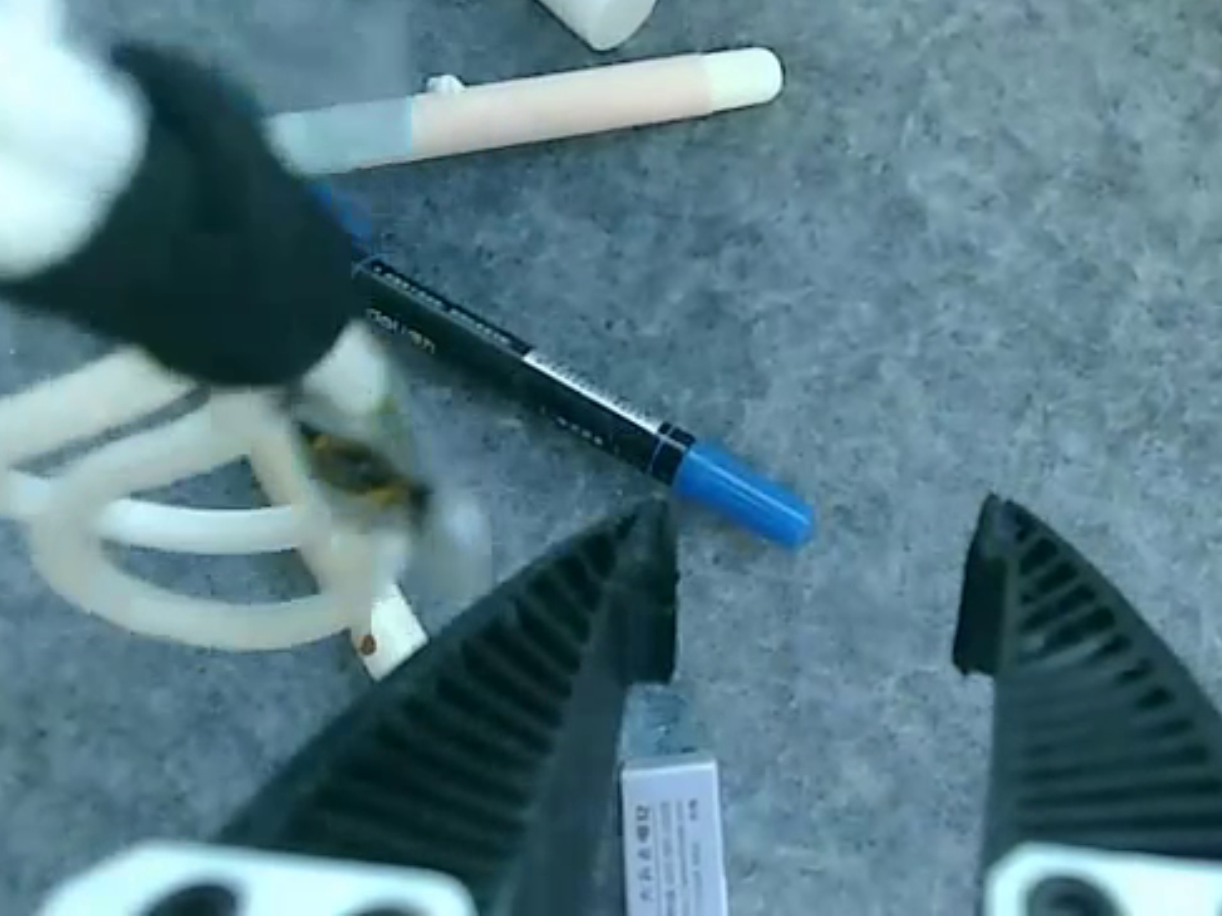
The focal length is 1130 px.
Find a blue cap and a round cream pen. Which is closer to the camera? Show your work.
Blue cap: pixel (746, 495), depth ≈ 20.6 cm
Round cream pen: pixel (545, 111), depth ≈ 23.2 cm
Comparison: 20.6 < 23.2
Answer: blue cap
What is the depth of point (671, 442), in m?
0.208
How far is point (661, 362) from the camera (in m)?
0.222
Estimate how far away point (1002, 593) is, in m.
0.112
